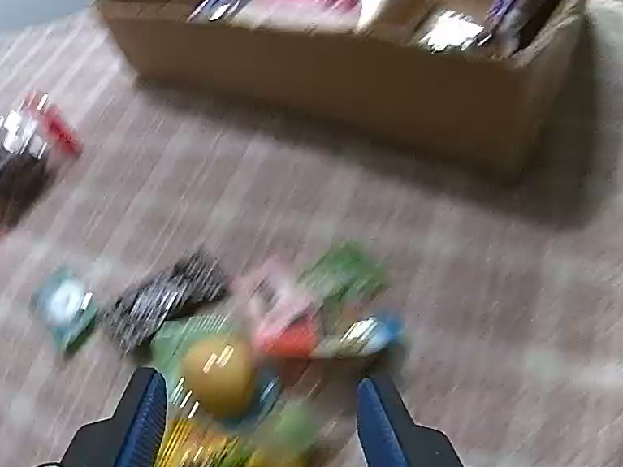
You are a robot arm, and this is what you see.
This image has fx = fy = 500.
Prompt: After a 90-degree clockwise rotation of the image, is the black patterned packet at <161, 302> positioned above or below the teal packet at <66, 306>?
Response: below

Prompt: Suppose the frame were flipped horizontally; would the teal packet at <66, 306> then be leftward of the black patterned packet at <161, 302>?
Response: no

